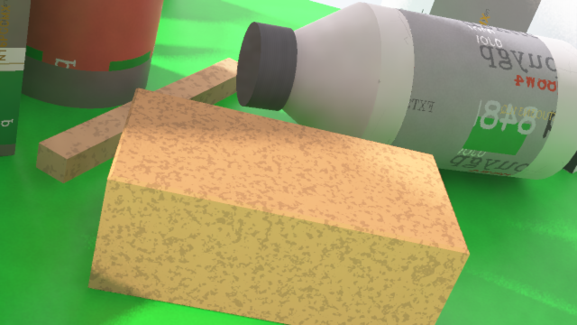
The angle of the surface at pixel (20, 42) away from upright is 0 degrees.
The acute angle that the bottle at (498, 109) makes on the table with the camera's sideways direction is 13 degrees.
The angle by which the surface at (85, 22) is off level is 90 degrees.
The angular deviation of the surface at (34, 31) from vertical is 0 degrees.
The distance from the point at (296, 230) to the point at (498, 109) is 4.6 inches.
